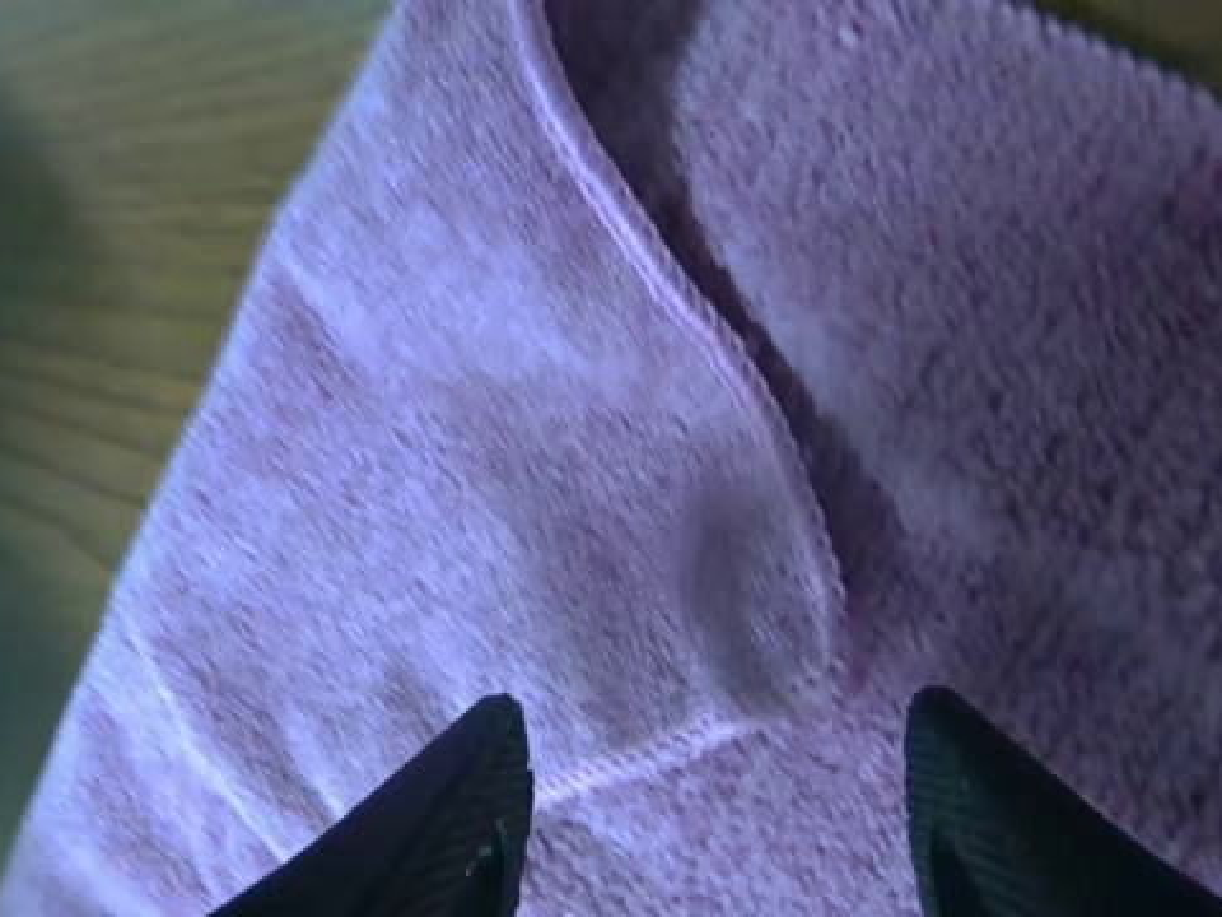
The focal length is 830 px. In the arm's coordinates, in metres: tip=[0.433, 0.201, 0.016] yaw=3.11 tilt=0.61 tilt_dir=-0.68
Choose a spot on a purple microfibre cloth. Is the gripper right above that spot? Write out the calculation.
Purple microfibre cloth: at (826, 365)
Going straight down, the gripper lands at: (777, 699)
Offset right in the image: about 0.006 m
Offset up in the image: about 0.045 m
Image right, in the arm's axes = (cos(yaw), sin(yaw)) = (cos(3.11), sin(3.11)) = (-1.000, 0.032)
Image up, in the arm's axes = (-sin(yaw), cos(yaw)) = (-0.032, -1.000)
Move = offset right * image right + offset up * image up = 0.006 * (-1.000, 0.032) + 0.045 * (-0.032, -1.000) = (-0.007, -0.045) m
Goal = tip + move = (0.433, 0.201) + (-0.007, -0.045) = (0.426, 0.156) m
Length of the move = sqrt((-0.007)^2 + (-0.045)^2) = 0.046 m
Lined up (within 0.02 m)? 0.046 >= 0.02, so no
